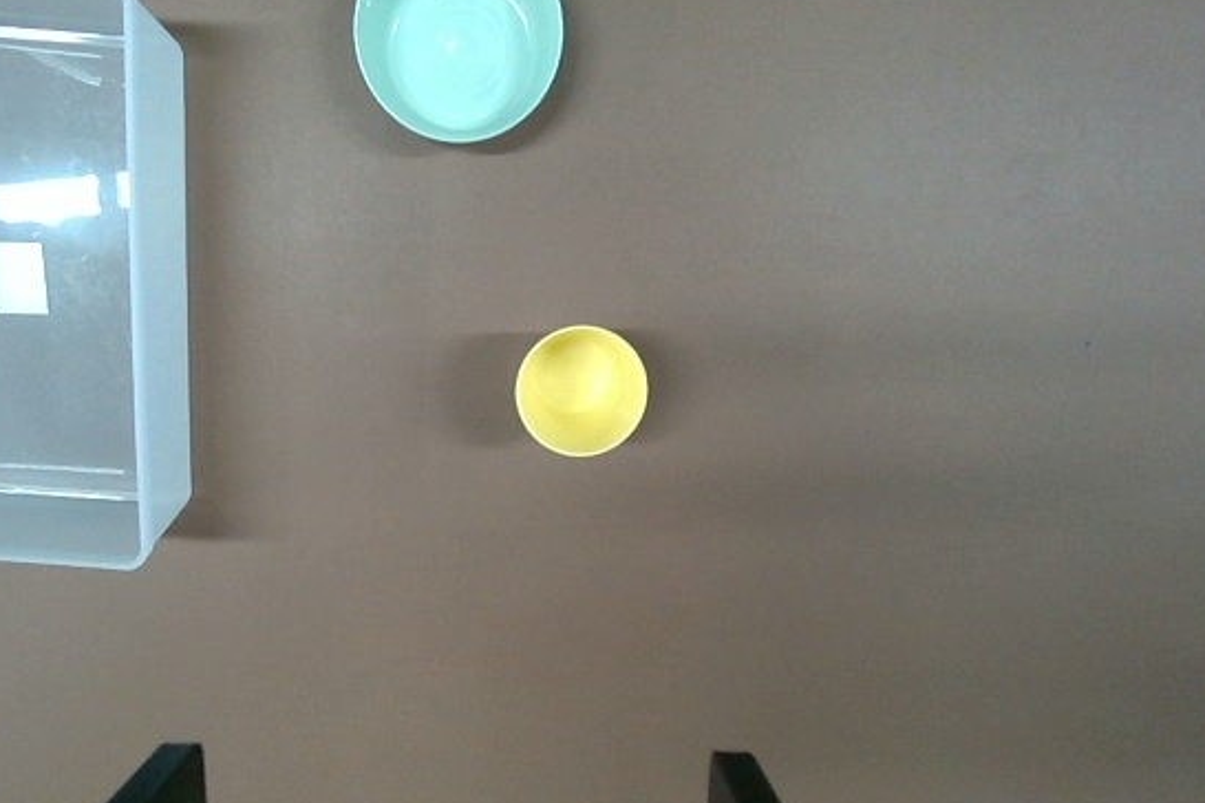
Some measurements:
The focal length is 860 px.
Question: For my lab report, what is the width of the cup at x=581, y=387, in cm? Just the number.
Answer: 8.4

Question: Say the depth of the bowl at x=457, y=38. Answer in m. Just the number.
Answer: 0.527

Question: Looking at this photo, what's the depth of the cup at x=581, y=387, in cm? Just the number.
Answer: 57.3

